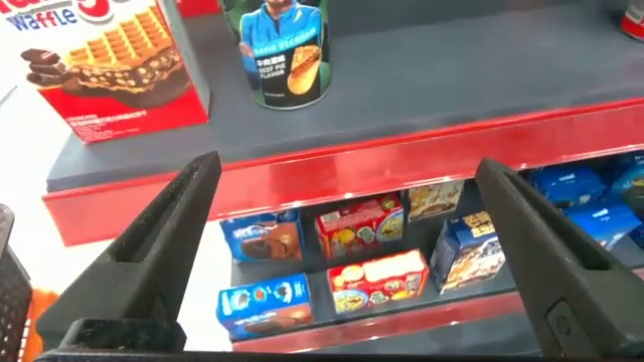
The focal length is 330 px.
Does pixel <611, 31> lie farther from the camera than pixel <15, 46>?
yep
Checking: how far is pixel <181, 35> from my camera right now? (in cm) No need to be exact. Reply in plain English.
Estimated at 21 centimeters.
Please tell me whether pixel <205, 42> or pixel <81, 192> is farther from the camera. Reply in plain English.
Pixel <205, 42>, it's more distant.
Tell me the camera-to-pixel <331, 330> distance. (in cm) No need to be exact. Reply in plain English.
Depth: 54 centimeters.
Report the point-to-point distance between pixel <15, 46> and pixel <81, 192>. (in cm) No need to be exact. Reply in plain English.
It comes to 9 centimeters.
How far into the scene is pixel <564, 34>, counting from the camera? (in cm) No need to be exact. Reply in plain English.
29 centimeters or so.
